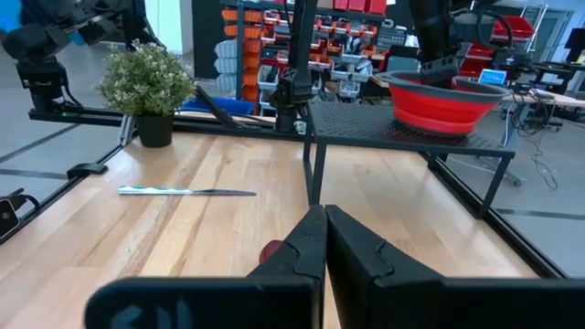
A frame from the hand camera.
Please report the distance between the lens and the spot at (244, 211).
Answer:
484 mm.
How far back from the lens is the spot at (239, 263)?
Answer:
381 mm.
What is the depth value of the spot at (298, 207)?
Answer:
508 mm.
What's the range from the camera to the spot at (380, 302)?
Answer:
53 mm.
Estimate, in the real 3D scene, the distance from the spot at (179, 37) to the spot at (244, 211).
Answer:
5053 mm.
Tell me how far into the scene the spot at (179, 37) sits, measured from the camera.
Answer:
4712 mm.
